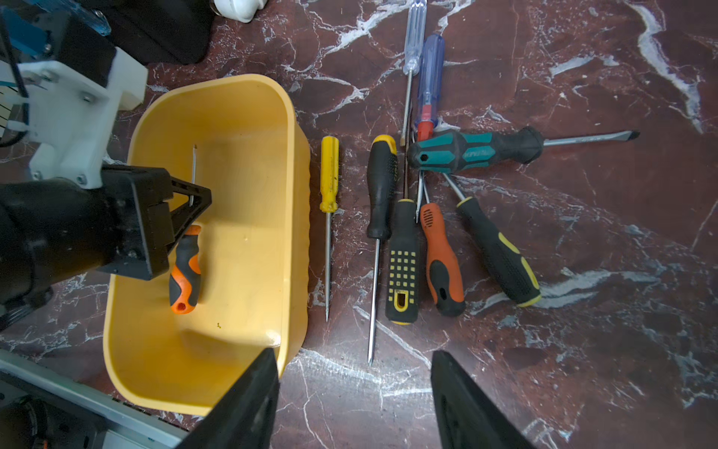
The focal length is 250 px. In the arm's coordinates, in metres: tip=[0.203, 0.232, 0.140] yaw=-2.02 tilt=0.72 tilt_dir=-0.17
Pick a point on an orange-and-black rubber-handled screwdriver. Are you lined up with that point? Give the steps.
Orange-and-black rubber-handled screwdriver: at (442, 262)
Spot straight below the gripper: (386, 322)
Offset right in the image ≈ 0.044 m
Offset up in the image ≈ 0.042 m
Image right, in the arm's axes = (cos(yaw), sin(yaw)) = (cos(-2.02), sin(-2.02)) = (-0.434, -0.901)
Image up, in the arm's axes = (-sin(yaw), cos(yaw)) = (0.901, -0.434)
Move = offset right × image right + offset up × image up = 0.044 × (-0.434, -0.901) + 0.042 × (0.901, -0.434) = (0.019, -0.058) m
Target = tip + move = (0.203, 0.232) + (0.019, -0.058) = (0.222, 0.174) m
Distance to move = √(0.019² + (-0.058)²) = 0.061 m
Lined up (within 0.02 m)? 0.061 ≥ 0.02, so no
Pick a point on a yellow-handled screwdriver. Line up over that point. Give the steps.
Yellow-handled screwdriver: at (330, 142)
Spot straight below the gripper: (386, 322)
Offset right in the image ≈ -0.049 m
Offset up in the image ≈ 0.148 m
Image right, in the arm's axes = (cos(yaw), sin(yaw)) = (cos(-2.02), sin(-2.02)) = (-0.434, -0.901)
Image up, in the arm's axes = (-sin(yaw), cos(yaw)) = (0.901, -0.434)
Move = offset right × image right + offset up × image up = -0.049 × (-0.434, -0.901) + 0.148 × (0.901, -0.434) = (0.155, -0.020) m
Target = tip + move = (0.203, 0.232) + (0.155, -0.020) = (0.358, 0.212) m
Distance to move = √(0.155² + (-0.020)²) = 0.156 m
Lined up before moving (within 0.02 m)? 0.156 ≥ 0.02, so no
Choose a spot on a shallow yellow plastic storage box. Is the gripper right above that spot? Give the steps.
Shallow yellow plastic storage box: at (175, 359)
Spot straight below the gripper: (386, 322)
Offset right in the image ≈ -0.188 m
Offset up in the image ≈ -0.036 m
Image right, in the arm's axes = (cos(yaw), sin(yaw)) = (cos(-2.02), sin(-2.02)) = (-0.434, -0.901)
Image up, in the arm's axes = (-sin(yaw), cos(yaw)) = (0.901, -0.434)
Move = offset right × image right + offset up × image up = -0.188 × (-0.434, -0.901) + (-0.036) × (0.901, -0.434) = (0.049, 0.185) m
Target = tip + move = (0.203, 0.232) + (0.049, 0.185) = (0.252, 0.417) m
Distance to move = √(0.049² + 0.185²) = 0.191 m
Lined up (within 0.02 m)? 0.191 ≥ 0.02, so no
